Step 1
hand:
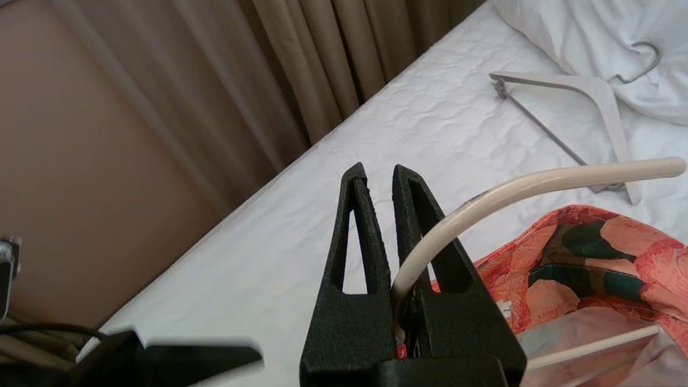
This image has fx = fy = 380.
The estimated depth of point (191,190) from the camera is 1.526 meters.
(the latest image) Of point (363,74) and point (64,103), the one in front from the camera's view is point (64,103).
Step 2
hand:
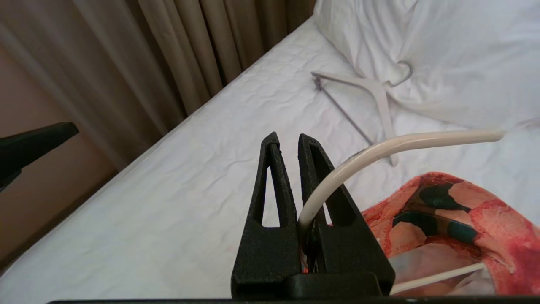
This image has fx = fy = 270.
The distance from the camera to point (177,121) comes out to 1.708 meters.
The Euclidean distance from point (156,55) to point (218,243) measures 1.243 meters.
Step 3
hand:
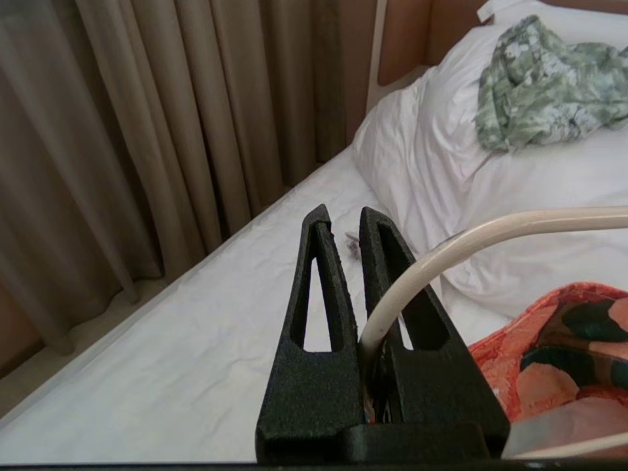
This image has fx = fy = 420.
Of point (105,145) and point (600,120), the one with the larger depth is point (105,145).
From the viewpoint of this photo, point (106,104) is 1.469 meters away.
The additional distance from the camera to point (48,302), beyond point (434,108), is 0.511 meters.
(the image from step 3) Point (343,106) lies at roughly 2.051 meters from the camera.
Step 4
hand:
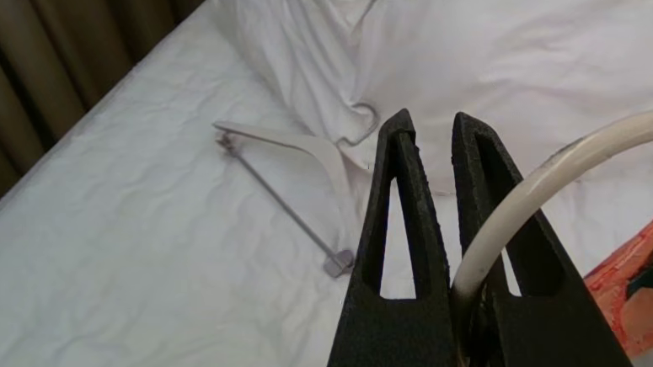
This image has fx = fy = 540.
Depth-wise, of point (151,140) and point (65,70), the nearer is point (151,140).
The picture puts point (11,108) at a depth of 1.579 meters.
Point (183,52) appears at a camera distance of 1.246 meters.
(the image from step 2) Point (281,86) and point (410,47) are 0.424 meters apart.
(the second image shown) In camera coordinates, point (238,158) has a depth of 0.795 meters.
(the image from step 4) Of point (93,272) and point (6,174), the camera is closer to point (93,272).
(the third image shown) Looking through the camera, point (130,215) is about 1.636 meters away.
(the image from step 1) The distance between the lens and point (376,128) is 0.917 meters.
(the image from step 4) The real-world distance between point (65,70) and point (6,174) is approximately 0.339 meters.
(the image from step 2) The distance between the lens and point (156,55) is 1.479 meters.
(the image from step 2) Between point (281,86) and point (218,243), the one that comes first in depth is point (218,243).
